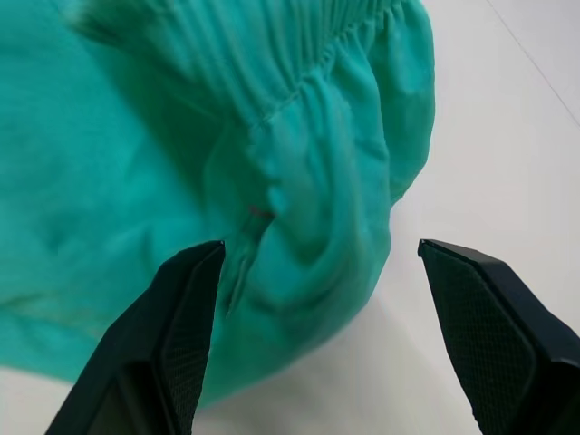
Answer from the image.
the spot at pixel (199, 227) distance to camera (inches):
5
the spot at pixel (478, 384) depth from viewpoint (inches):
3
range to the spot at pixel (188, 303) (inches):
3
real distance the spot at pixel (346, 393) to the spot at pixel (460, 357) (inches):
3
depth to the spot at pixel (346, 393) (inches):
6
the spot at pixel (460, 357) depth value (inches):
3
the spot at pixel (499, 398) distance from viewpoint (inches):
3
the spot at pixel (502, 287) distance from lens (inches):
3
